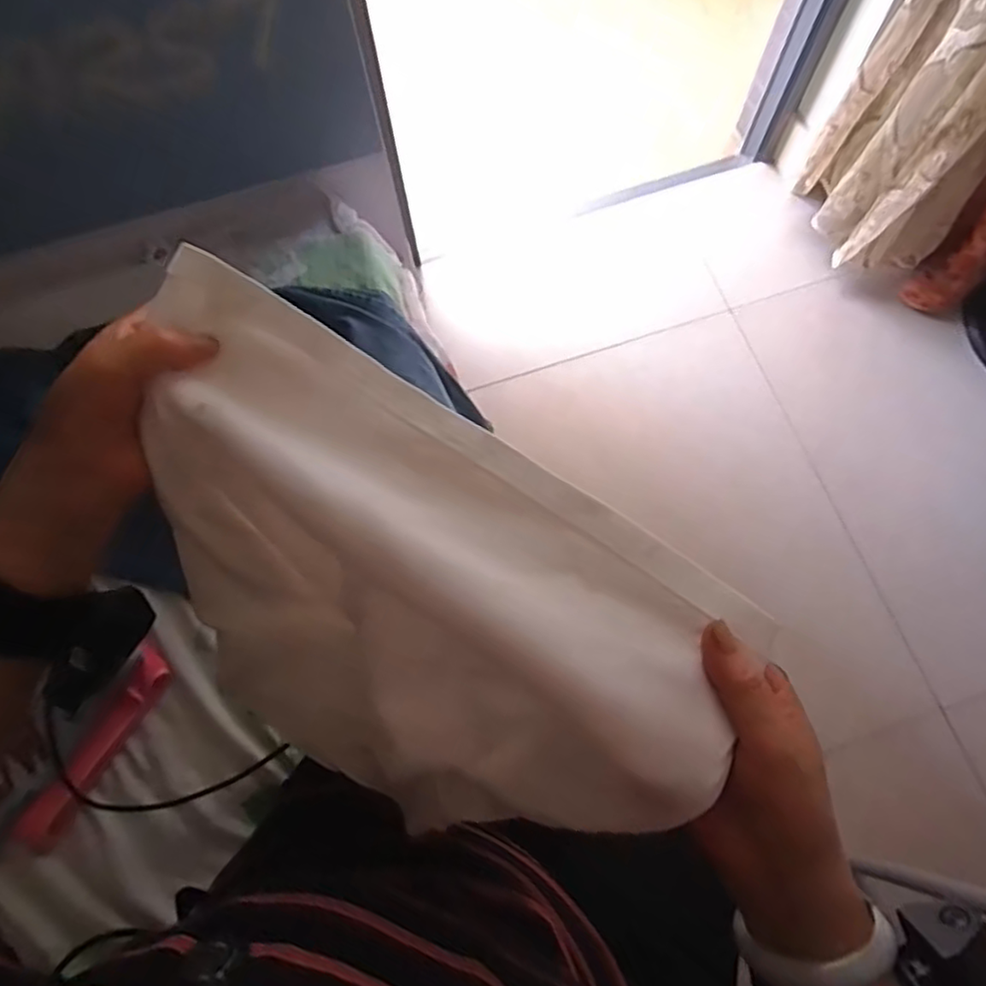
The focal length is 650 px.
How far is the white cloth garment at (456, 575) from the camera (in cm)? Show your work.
Edges: (143, 410), (725, 784)
Physical span: about 42.7 cm
Span in the image = sqrt((725 - 143)^2 + (784 - 410)^2) = 692 px
Distance from the camera = focal length * physical span / span in the image = 650 * 42.7 / 692 = 40.1 cm
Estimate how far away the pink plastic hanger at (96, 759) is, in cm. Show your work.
Edges: (161, 655), (24, 847)
Physical span: about 22.5 cm
Span in the image = sqrt((161 - 24)^2 + (847 - 655)^2) = 236 px
Distance from the camera = focal length * physical span / span in the image = 650 * 22.5 / 236 = 62.0 cm
